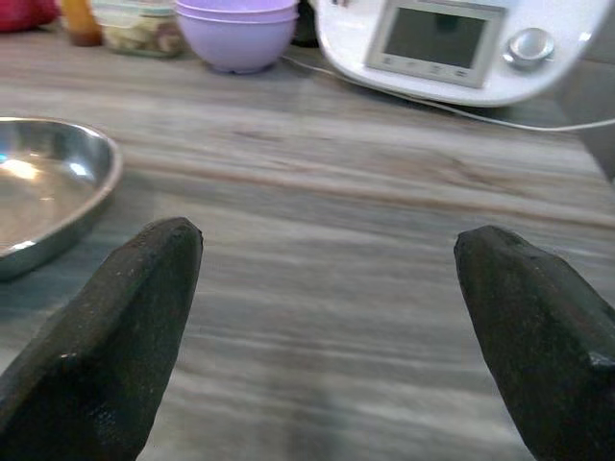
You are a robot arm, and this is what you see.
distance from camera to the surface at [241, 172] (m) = 0.288
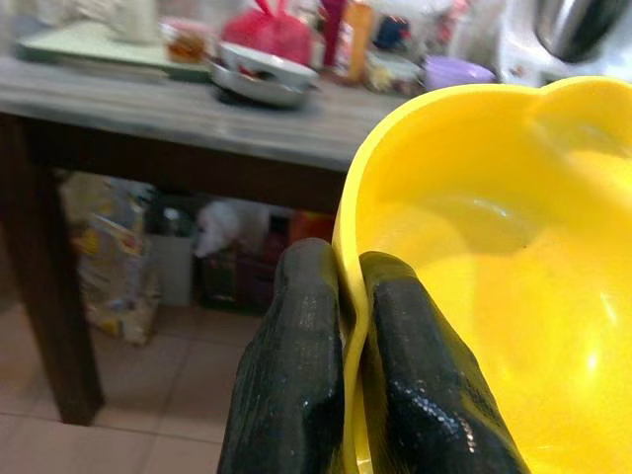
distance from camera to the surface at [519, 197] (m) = 0.146
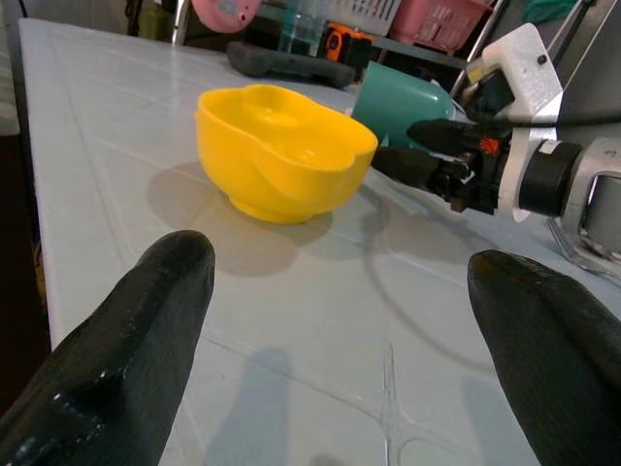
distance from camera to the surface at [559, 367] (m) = 0.067
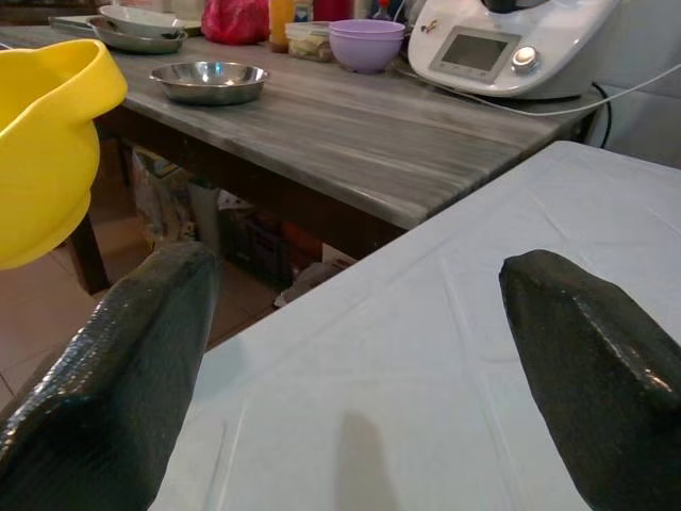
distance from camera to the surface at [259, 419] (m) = 0.177
